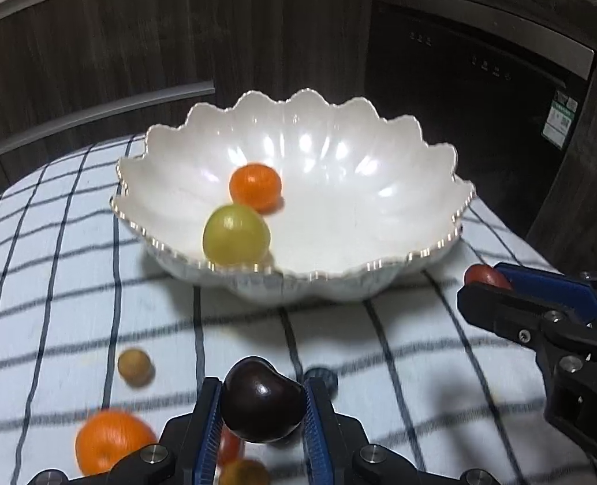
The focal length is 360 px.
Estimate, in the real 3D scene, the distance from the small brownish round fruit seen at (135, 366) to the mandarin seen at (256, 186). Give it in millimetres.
172 mm

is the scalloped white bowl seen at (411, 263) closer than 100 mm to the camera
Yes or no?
no

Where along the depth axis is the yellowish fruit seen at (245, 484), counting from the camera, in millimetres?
135 mm

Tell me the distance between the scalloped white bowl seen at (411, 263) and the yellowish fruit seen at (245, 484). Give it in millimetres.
152 mm

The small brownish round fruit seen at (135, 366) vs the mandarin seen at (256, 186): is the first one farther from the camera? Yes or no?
no

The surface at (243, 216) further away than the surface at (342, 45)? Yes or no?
no

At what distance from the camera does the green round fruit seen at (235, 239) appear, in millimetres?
229 mm

